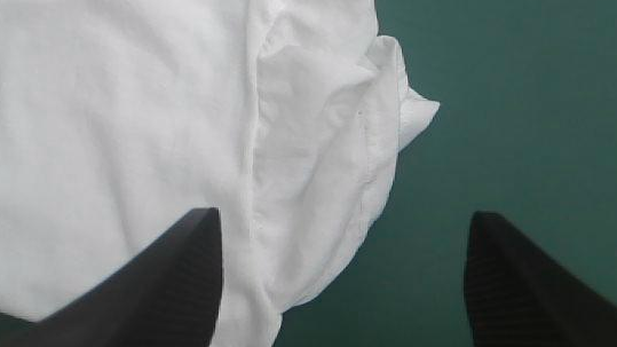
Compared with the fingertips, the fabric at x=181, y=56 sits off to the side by 91 mm to the left.
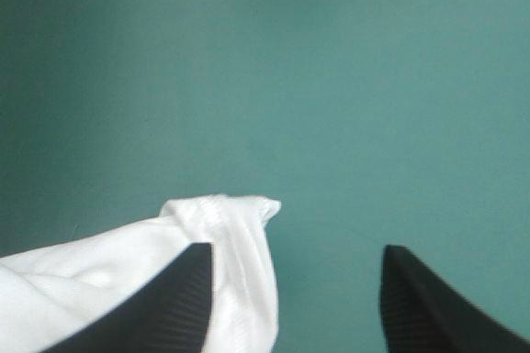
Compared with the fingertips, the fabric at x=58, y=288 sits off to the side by 99 mm to the left.
